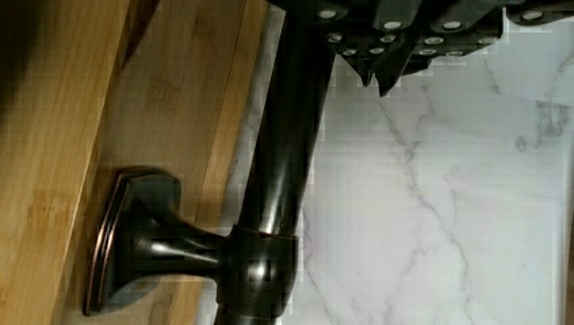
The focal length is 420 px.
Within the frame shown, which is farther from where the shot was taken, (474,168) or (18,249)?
(474,168)

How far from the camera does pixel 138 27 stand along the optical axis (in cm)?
12.2

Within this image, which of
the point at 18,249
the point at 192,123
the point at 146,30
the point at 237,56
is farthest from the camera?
the point at 237,56

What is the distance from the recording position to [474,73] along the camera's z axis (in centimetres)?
22.0

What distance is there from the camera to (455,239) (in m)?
0.215

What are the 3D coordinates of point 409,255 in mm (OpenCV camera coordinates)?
(60, 50, 218)

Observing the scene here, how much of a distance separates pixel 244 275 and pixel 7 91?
81 mm

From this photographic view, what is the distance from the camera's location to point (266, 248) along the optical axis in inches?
4.90

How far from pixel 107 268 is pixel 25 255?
0.023 m

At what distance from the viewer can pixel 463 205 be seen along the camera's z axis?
215 mm

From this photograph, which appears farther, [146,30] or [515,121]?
[515,121]

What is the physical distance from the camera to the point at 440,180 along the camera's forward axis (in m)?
0.218

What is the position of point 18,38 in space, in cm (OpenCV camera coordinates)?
(-7.4, -3.2, 11.2)

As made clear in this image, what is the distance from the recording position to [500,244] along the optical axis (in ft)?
0.693

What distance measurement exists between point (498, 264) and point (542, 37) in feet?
0.391

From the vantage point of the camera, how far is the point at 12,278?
106mm

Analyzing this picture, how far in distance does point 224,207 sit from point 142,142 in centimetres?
9.1

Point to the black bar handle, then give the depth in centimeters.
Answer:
[284, 168], 12.7 centimeters
